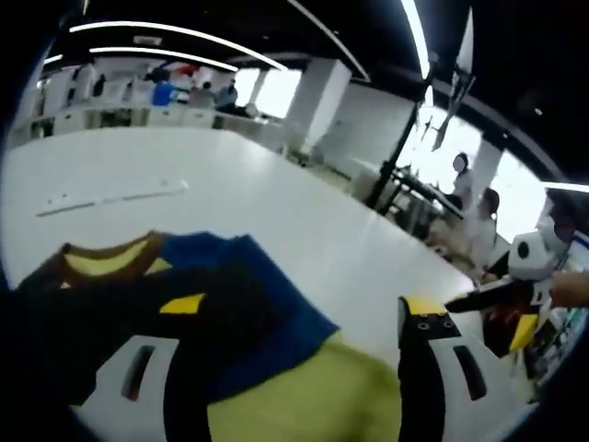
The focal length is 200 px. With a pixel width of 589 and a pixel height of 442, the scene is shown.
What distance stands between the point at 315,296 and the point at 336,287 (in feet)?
0.116

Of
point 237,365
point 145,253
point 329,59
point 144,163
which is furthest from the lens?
point 329,59

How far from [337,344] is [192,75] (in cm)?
644.1

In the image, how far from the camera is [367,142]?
402.8cm

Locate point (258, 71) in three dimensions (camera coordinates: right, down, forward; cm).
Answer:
(-131.0, -429.0, 452.7)

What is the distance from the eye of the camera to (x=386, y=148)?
12.592ft

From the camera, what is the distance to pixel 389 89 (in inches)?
139.10

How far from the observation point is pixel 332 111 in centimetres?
395.0

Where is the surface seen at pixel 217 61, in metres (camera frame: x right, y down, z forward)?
(-2.579, -4.715, 4.124)

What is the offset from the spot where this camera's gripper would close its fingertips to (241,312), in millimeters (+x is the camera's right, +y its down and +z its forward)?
(-46, 27, 14)

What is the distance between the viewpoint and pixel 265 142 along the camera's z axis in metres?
2.425

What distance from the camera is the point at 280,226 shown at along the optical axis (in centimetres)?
29.6

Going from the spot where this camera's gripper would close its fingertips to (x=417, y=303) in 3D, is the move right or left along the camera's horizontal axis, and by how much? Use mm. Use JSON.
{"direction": "right", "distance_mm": 66}

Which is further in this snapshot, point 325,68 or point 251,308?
point 325,68

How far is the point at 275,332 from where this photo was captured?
0.136m

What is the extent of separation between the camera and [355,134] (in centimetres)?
413.5

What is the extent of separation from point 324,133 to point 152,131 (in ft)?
13.493

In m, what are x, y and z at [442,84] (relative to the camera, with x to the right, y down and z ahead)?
(2.655, -2.499, 2.326)

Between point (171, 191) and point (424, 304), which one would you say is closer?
point (424, 304)

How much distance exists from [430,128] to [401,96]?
3.107 meters

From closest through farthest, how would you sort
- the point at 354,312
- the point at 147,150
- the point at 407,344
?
the point at 407,344
the point at 354,312
the point at 147,150

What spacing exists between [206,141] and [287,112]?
405.1cm

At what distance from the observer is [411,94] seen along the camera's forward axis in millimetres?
3313

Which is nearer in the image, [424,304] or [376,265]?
[424,304]

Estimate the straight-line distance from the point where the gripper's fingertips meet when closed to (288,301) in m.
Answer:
0.053

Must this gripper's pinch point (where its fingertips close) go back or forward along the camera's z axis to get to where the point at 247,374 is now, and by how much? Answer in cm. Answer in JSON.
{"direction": "back", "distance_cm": 2.6}

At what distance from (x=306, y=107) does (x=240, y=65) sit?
336.9 cm
